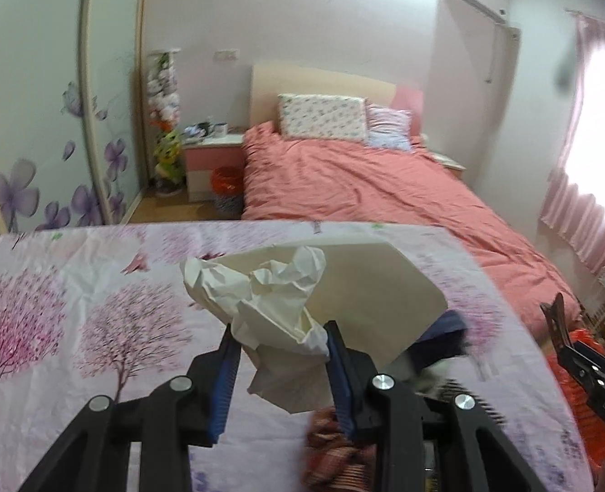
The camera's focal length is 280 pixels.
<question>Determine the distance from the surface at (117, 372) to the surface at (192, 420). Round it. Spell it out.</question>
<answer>twenty centimetres</answer>
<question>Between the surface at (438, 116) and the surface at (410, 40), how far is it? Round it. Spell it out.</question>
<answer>eighty centimetres</answer>
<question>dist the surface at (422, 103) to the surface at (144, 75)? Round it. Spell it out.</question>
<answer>two hundred thirty-one centimetres</answer>
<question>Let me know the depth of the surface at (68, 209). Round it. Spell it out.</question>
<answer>ninety-seven centimetres</answer>
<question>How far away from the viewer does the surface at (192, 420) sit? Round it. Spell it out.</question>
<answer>six centimetres</answer>
